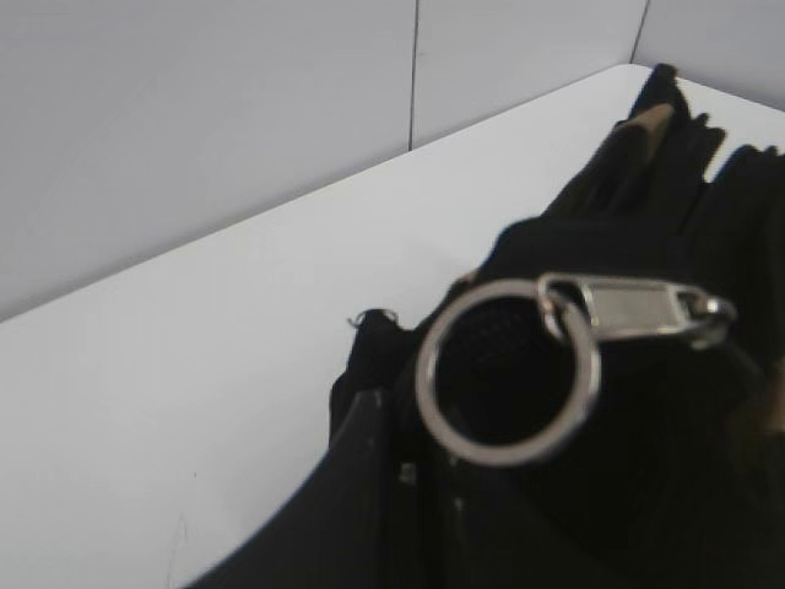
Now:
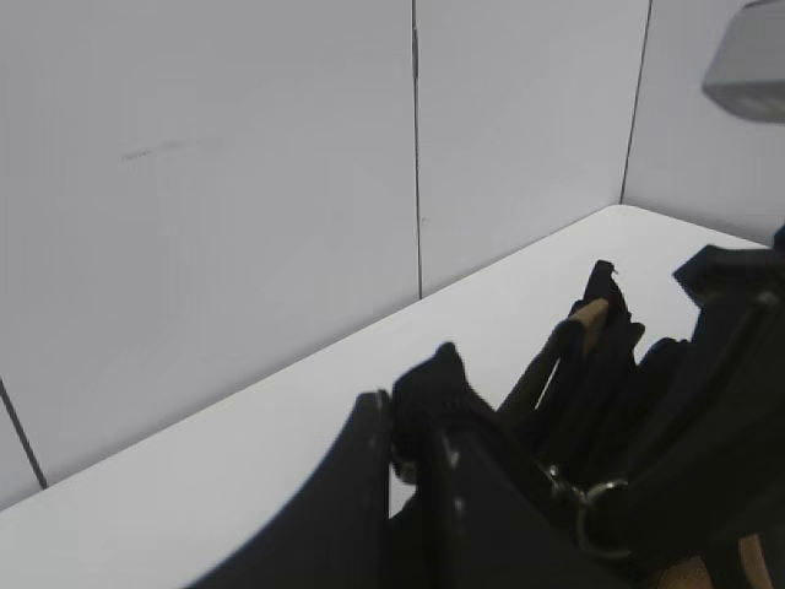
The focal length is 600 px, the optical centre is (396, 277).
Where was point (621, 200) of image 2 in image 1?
[631, 60]
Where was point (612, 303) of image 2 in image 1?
[677, 110]
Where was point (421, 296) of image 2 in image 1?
[411, 147]
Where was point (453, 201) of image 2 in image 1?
[455, 35]
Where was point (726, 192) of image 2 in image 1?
[750, 52]
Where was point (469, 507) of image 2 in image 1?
on the gripper
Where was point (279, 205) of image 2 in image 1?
[251, 7]
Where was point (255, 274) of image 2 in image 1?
[222, 95]
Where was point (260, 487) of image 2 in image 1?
[231, 336]
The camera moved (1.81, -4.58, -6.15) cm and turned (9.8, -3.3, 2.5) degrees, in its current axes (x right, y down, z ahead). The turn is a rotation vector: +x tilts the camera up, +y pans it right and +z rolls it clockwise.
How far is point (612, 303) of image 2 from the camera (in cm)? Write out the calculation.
Same point in image 1: (677, 110)
Lens distortion: small
Without the rotation = (677, 110) rotated by (-9.8, 3.3, -2.5) degrees = (704, 201)
Disparity in y = 201 - 303 = -102 px
Pixels from centre = 201 - 277 = -76 px
Depth = (focal length * move down - pixels from centre * move ahead) / disparity = (600 * (-4.58) - (-76) * (-6.15)) / (-102) = (-2748 - 467.4) / (-102) = -3215.4 / (-102) = 31.5 cm
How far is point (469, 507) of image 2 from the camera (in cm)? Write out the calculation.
Same point in image 1: it moves with the camera, so can't triangulate
Depth ≈ 7.7 cm
